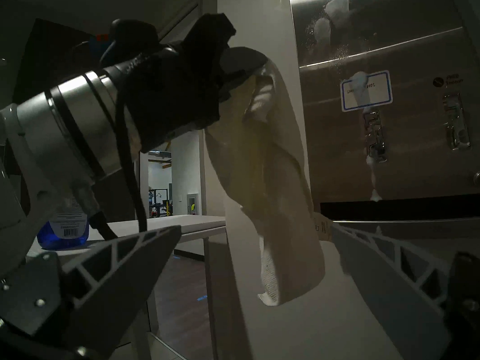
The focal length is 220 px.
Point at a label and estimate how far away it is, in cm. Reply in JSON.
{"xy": [367, 91], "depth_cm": 35.7}
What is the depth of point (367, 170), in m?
0.35
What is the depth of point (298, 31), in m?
0.45
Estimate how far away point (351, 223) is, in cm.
36.4
